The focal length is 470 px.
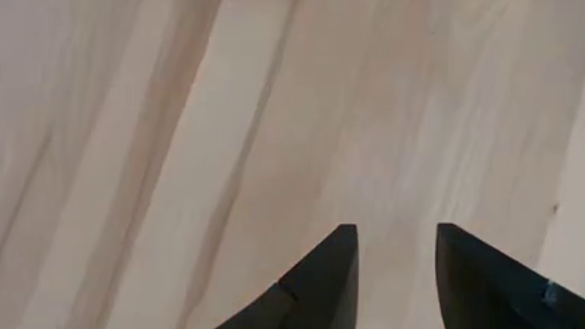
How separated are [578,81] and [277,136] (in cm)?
19.3

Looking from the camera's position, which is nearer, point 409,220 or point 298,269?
point 298,269

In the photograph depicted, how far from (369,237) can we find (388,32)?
12.8 centimetres

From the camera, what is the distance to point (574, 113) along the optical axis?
27.3cm

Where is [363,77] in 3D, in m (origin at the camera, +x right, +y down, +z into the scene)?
(0.045, -0.054, 0.286)

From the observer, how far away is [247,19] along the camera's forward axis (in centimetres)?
29.5

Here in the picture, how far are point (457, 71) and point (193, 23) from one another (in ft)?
0.55

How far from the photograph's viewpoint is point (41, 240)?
0.29 m

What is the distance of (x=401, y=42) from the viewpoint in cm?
28.6

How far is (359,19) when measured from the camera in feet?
0.95

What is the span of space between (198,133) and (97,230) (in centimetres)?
8.1

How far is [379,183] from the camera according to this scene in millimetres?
278

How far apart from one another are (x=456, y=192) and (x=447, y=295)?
195 millimetres

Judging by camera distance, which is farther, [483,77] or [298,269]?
[483,77]

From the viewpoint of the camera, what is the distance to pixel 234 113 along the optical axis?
290 mm

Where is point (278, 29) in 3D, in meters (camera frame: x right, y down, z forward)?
(-0.008, -0.084, 0.293)

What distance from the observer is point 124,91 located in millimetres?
296

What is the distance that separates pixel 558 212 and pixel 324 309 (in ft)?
0.84

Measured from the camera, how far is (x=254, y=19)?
295mm

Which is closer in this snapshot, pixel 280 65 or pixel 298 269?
pixel 298 269

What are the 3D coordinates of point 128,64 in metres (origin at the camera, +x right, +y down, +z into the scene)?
(-0.099, -0.061, 0.298)
